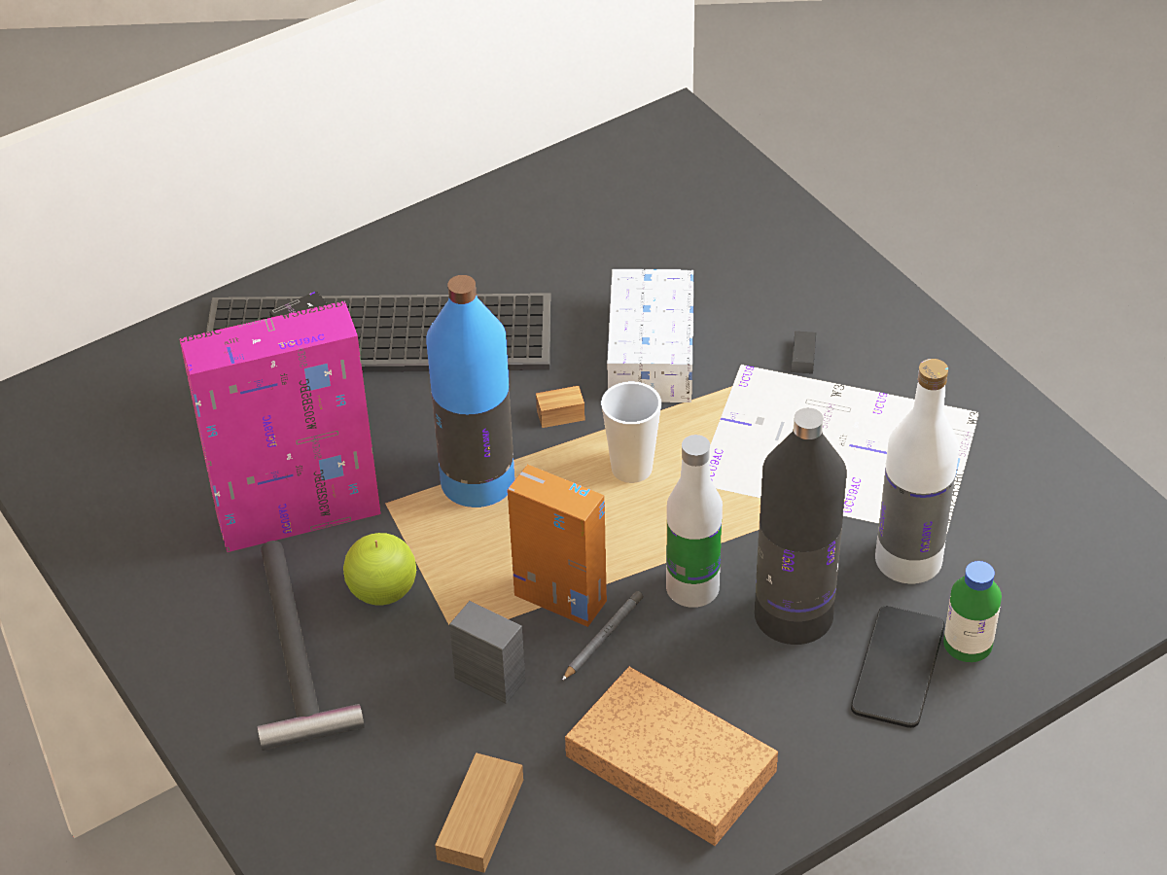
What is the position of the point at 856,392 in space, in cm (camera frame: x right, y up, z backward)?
(33.4, 5.5, -267.5)

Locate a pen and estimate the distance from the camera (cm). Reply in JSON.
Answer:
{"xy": [603, 634], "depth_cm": 240.7}

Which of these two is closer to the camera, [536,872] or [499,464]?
[536,872]

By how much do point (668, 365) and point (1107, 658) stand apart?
0.62 meters

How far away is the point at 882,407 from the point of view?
8.712ft

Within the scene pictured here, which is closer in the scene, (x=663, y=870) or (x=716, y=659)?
(x=663, y=870)

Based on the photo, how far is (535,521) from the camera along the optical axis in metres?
2.35

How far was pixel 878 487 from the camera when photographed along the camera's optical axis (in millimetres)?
2564

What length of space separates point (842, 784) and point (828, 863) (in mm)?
1066

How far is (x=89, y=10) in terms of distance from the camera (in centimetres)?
481.2

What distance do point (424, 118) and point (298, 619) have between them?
766mm

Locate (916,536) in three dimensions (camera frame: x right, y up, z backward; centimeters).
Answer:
(36.6, -10.8, -240.4)

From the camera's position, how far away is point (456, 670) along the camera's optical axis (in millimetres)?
2368

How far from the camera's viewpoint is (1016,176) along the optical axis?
14.479 ft

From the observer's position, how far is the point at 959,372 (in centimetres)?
269.5

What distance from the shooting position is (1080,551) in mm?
2490

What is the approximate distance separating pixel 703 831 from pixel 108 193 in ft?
3.50
